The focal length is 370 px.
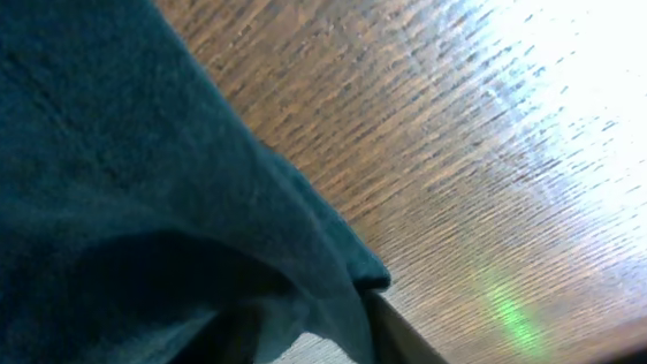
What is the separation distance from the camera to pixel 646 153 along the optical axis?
3.09 inches

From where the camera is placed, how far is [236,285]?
8.0 centimetres

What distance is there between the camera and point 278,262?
0.075 meters

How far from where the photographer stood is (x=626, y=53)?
0.064 metres

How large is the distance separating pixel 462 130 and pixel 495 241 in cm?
3.5

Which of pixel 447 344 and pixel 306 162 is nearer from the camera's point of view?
pixel 306 162

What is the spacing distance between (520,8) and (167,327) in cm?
9.2

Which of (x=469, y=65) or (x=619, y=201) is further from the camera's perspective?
(x=619, y=201)

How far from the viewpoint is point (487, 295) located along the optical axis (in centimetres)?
10.5

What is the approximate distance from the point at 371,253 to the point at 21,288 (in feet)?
0.244

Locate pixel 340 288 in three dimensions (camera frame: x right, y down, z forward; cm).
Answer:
(0.3, 2.2, 7.8)

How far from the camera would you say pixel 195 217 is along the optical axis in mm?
67

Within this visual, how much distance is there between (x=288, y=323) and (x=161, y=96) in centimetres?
6.3

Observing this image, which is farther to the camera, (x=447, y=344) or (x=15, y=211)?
(x=447, y=344)

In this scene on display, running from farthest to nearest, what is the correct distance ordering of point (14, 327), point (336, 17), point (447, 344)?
point (447, 344) → point (14, 327) → point (336, 17)

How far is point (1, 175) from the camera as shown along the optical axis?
0.058 m

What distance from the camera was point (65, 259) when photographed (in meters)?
0.071

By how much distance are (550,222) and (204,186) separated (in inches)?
3.06

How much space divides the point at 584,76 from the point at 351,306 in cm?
6.1

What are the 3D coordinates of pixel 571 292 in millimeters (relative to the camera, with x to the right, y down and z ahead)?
(70, 31, 109)

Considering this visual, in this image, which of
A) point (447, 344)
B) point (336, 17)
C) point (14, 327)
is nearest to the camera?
point (336, 17)

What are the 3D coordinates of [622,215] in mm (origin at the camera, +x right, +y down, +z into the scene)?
(70, 8, 90)

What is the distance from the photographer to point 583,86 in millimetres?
67
